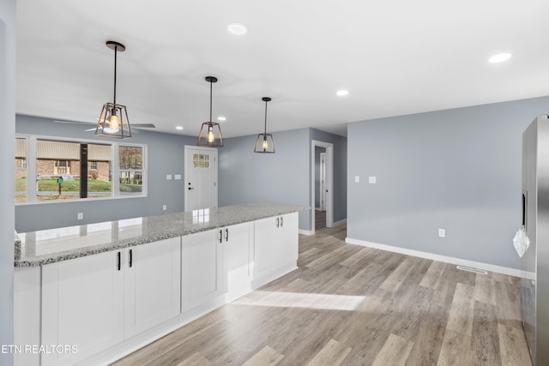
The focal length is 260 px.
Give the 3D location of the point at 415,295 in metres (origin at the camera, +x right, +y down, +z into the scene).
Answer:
(1.60, 1.27, 2.95)

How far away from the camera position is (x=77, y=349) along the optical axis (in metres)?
1.68

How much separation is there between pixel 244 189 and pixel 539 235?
19.0 ft

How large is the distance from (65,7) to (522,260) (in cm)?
407

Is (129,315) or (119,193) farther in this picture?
(119,193)

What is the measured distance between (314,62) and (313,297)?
243 centimetres

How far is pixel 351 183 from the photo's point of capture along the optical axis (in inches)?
199

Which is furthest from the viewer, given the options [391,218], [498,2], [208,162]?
[208,162]

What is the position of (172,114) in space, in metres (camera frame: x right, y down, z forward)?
(-1.79, -1.21, 4.58)

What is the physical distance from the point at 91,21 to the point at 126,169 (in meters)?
4.94

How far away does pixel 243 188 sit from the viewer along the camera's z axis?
700 centimetres

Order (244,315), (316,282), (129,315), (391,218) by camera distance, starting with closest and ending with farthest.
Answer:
(129,315) → (244,315) → (316,282) → (391,218)

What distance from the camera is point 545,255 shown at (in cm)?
176

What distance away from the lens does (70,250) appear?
62.0 inches

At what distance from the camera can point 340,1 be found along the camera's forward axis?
1.58 m

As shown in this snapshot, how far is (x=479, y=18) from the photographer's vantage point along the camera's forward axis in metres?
1.73

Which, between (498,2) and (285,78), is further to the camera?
(285,78)

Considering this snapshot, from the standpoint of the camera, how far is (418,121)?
4.26 meters

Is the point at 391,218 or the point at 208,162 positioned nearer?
the point at 391,218

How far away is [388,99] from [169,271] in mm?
3350

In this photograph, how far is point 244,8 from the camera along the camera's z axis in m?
1.64

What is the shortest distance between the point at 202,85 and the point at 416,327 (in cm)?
332

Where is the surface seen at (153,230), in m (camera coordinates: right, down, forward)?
(-0.99, 0.39, 2.14)
